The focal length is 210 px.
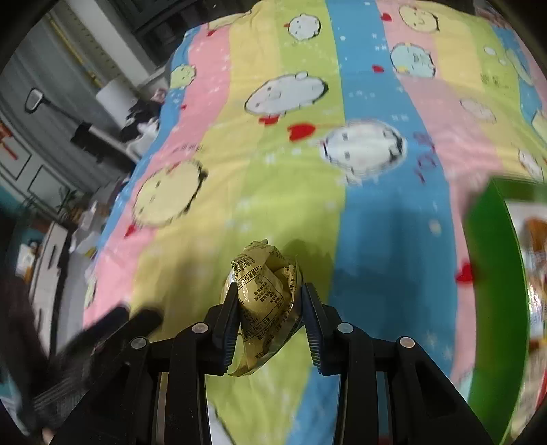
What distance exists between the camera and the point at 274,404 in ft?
0.420

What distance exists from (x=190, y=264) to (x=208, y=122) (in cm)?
29.2

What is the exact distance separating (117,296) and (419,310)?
352 mm

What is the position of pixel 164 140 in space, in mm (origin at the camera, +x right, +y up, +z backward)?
(-233, 204, -385)

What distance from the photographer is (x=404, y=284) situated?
0.141m

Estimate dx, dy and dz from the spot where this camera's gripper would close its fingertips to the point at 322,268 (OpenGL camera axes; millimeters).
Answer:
(42, 8, -44)

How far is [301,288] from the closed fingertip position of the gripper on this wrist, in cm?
2.0

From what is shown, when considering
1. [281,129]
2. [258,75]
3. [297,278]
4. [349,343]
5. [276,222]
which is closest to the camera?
[349,343]

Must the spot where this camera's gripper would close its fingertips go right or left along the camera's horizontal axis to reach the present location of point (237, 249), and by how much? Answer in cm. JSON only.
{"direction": "left", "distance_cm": 3.6}

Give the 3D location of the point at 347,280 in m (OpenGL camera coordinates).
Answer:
(0.062, -0.038, -0.161)

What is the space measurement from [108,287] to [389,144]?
42.9 centimetres

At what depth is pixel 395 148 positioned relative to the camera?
0.202 meters

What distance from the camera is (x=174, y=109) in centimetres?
39.8

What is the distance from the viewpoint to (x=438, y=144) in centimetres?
18.2

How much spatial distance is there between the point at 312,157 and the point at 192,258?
0.182m

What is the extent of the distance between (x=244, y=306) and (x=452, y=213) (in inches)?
7.89

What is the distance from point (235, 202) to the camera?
23.9 centimetres

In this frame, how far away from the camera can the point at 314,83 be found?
32.0 centimetres

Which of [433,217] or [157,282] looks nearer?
[433,217]

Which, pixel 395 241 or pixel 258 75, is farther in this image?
pixel 258 75

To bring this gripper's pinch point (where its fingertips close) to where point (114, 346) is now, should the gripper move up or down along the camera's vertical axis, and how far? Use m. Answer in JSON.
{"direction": "down", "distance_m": 0.021}

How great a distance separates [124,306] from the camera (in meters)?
0.172

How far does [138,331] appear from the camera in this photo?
0.303 feet

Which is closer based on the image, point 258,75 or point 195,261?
point 195,261

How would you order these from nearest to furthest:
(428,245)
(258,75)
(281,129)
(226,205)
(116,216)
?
(428,245), (226,205), (281,129), (116,216), (258,75)

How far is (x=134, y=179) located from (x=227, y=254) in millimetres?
298

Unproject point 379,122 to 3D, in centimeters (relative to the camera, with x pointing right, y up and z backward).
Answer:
(14.5, 15.0, -22.7)
